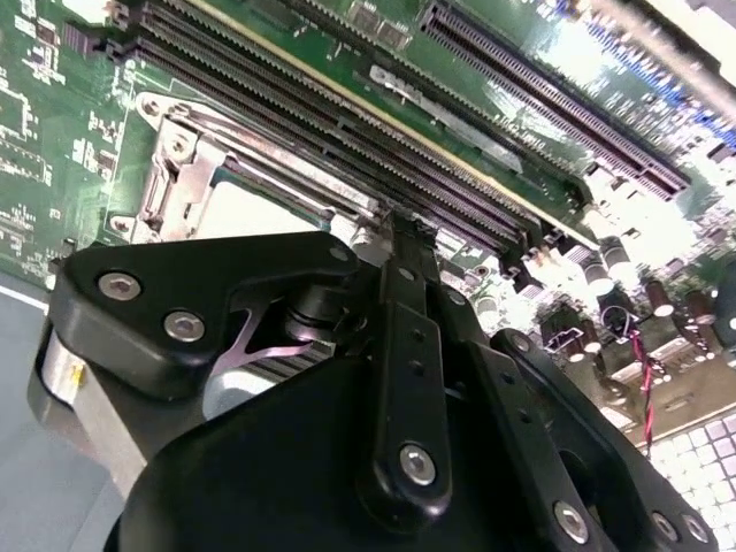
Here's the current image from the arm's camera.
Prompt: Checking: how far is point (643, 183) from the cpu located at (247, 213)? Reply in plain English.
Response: Best guess: 123 mm.

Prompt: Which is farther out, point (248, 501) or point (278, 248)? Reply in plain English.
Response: Point (278, 248) is further away.

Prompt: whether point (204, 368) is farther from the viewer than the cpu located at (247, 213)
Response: no

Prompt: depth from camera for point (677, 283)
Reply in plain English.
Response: 164 mm from the camera.

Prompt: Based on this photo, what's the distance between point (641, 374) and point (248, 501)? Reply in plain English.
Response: My estimate is 173 mm.

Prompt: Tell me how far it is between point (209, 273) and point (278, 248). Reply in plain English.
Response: About 21 mm.

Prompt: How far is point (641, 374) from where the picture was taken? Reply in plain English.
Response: About 177 mm from the camera.

